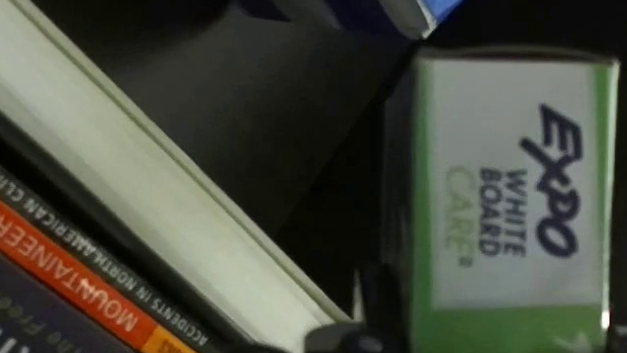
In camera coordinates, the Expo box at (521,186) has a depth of 13.0 centimeters.
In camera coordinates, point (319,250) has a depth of 56.2 centimeters.
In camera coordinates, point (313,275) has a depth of 54.6 centimeters.
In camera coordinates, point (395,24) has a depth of 37.0 centimeters.
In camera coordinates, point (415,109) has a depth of 13.2 centimeters.
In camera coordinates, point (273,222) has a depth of 60.8 centimeters.
